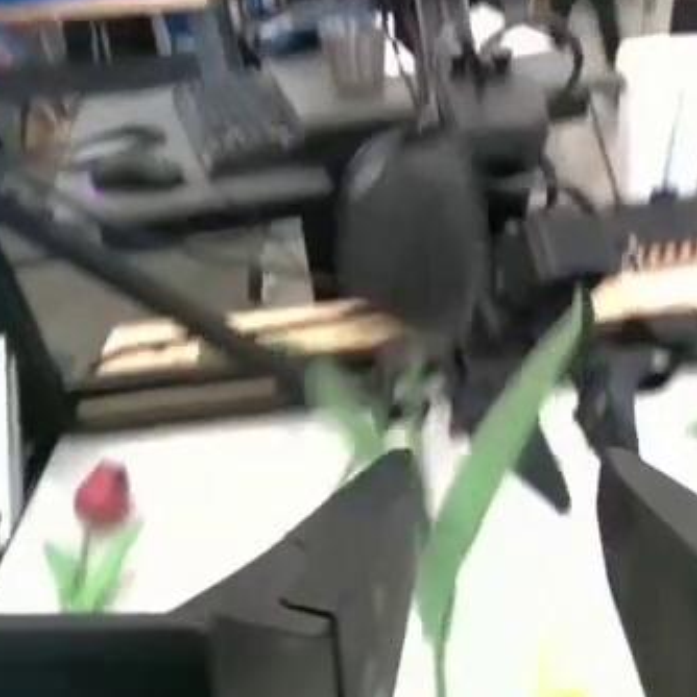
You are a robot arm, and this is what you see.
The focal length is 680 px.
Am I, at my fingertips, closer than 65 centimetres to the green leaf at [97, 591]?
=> yes
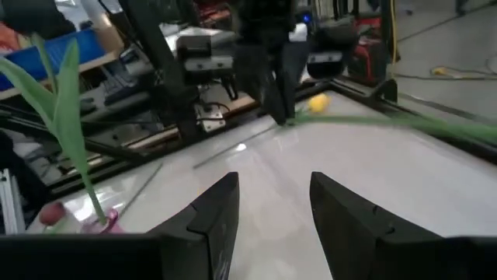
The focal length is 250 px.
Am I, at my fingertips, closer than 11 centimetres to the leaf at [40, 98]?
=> no
